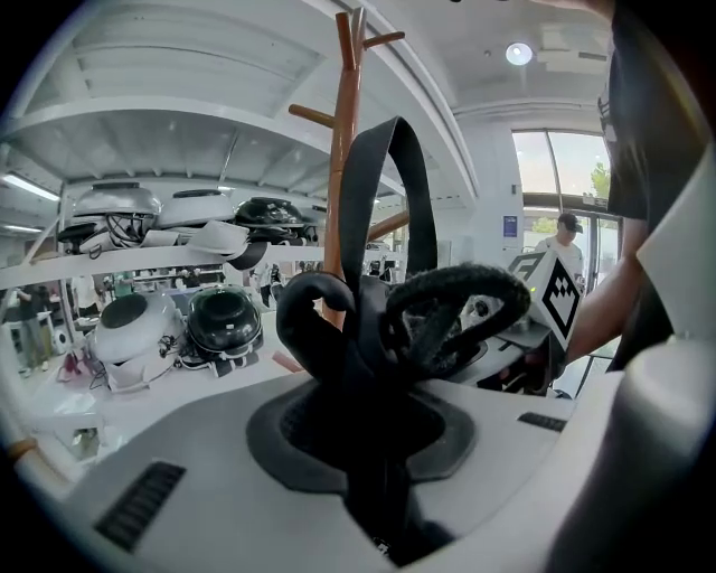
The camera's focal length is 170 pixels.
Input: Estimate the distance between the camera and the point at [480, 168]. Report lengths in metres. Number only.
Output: 3.28
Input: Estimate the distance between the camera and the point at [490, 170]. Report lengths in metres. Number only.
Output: 3.17
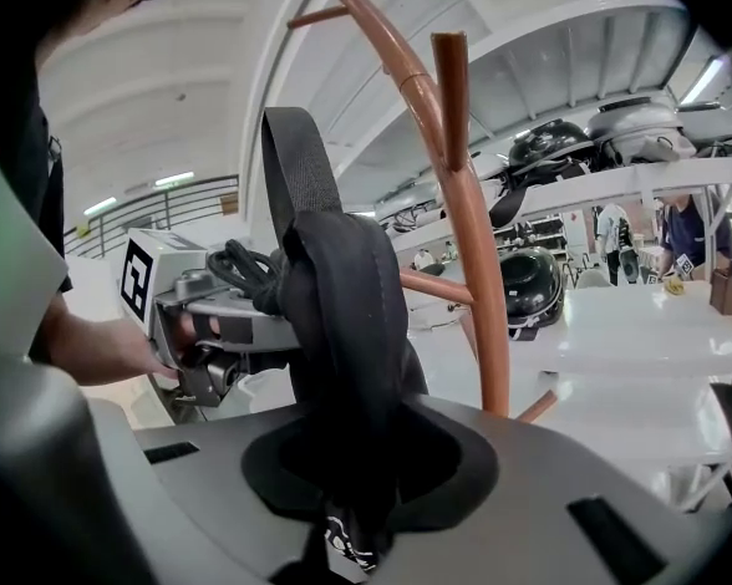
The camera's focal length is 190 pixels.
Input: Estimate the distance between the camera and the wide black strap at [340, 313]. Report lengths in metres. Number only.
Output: 0.08
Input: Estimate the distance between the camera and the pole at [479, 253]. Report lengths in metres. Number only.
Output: 0.14
